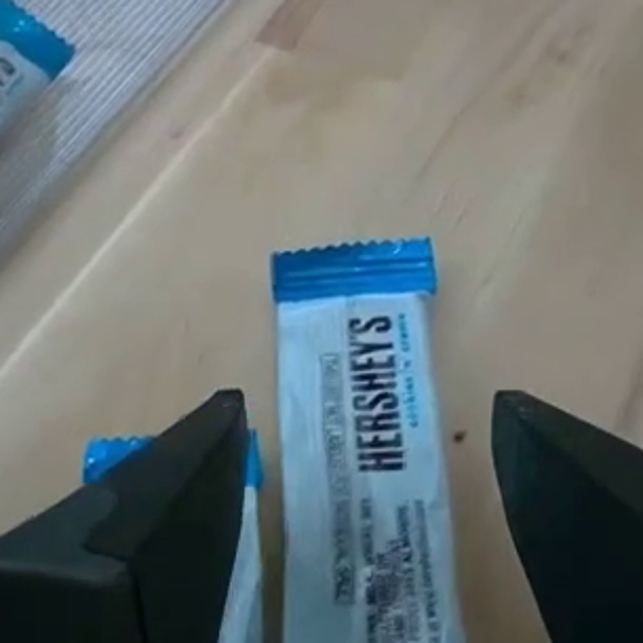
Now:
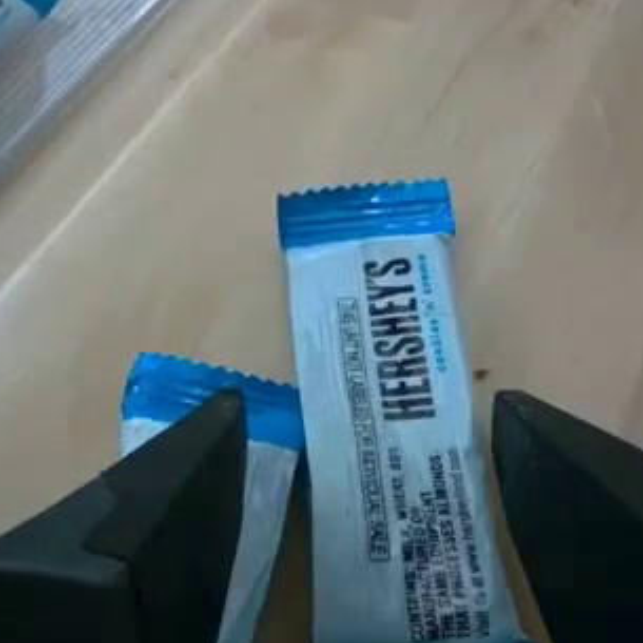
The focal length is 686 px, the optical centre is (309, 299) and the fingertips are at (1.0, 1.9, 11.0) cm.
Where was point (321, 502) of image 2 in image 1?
[295, 549]
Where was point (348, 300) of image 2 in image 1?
[331, 356]
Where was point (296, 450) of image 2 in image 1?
[274, 498]
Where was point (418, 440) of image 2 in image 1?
[388, 491]
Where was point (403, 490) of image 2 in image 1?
[371, 538]
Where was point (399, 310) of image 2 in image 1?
[378, 367]
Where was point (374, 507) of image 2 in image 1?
[343, 553]
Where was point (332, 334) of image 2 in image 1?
[314, 388]
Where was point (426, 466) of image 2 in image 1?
[394, 516]
